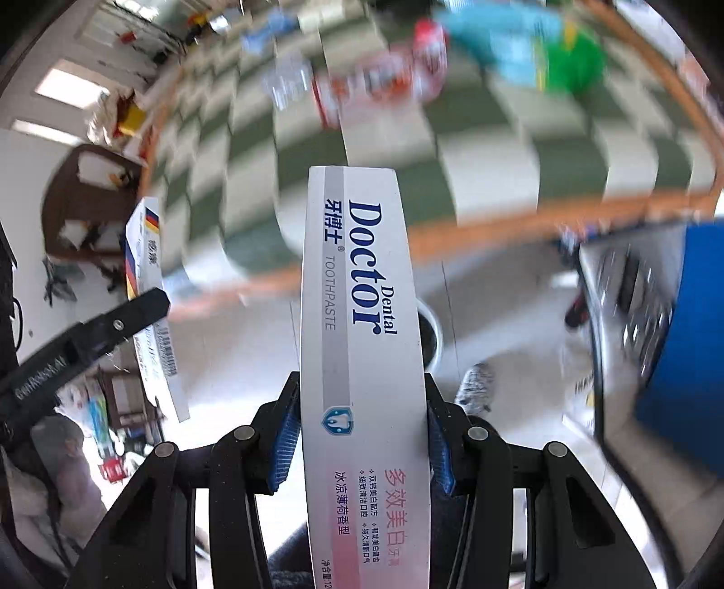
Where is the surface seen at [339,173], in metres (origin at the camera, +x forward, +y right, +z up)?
(0.134, -0.011, 0.070)

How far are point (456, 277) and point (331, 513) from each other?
0.874 metres

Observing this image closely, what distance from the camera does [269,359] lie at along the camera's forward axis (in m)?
1.122

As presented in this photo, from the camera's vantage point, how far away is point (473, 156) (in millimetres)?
170

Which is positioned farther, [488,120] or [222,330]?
[222,330]

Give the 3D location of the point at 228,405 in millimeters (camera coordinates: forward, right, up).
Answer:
(1213, -653, -487)

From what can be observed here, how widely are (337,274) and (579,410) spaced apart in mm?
929

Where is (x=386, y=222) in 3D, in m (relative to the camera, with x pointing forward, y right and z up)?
(0.126, 0.012, 0.040)

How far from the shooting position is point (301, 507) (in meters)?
1.056

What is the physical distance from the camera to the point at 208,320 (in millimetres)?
1269

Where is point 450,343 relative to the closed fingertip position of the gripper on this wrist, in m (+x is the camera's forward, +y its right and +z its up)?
(0.744, 0.291, -0.080)

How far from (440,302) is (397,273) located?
81.2 centimetres

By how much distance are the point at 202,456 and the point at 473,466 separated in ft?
0.266

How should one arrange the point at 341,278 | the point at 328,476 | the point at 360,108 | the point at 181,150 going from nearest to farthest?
1. the point at 328,476
2. the point at 341,278
3. the point at 360,108
4. the point at 181,150

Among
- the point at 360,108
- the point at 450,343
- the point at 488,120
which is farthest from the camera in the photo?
the point at 450,343

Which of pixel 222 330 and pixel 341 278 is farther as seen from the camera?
pixel 222 330

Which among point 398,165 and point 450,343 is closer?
point 398,165

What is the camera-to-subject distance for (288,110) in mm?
229

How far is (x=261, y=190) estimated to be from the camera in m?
0.232

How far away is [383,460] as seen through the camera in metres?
0.090

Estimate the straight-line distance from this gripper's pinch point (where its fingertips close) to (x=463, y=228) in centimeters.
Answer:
16.7

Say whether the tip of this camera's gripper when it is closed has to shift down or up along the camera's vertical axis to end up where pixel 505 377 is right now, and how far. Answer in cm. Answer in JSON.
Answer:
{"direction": "down", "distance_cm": 19.2}

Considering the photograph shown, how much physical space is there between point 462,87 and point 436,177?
0.093m

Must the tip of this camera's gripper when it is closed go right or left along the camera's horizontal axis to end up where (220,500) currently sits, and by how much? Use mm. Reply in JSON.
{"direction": "left", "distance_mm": 35}

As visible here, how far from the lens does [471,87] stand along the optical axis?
0.165 meters

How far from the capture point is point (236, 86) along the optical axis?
10.79 inches

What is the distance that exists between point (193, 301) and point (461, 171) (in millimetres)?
368
